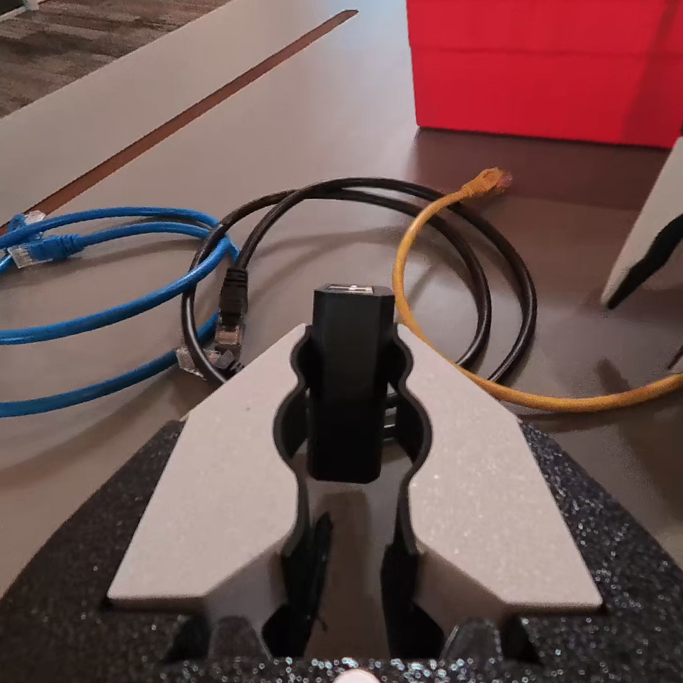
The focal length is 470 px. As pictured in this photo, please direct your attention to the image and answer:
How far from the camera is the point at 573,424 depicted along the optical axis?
18.0cm

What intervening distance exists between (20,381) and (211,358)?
0.096m

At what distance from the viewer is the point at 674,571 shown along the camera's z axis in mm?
63

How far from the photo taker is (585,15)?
0.258 m

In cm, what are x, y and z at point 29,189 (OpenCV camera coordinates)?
(-22.3, -10.5, 35.1)

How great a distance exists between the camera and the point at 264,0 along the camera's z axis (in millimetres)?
588

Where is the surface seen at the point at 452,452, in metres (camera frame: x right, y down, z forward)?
(0.021, 0.022, 0.085)

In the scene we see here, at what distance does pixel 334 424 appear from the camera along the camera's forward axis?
0.120m

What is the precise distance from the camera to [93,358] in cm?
23.3

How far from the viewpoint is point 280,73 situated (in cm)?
44.1

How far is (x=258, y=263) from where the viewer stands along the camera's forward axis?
0.880 feet

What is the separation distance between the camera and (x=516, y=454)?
85 millimetres

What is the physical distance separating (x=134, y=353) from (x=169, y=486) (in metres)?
0.170

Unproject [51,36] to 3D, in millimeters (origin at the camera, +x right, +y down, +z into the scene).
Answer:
(-1657, -1711, 2874)
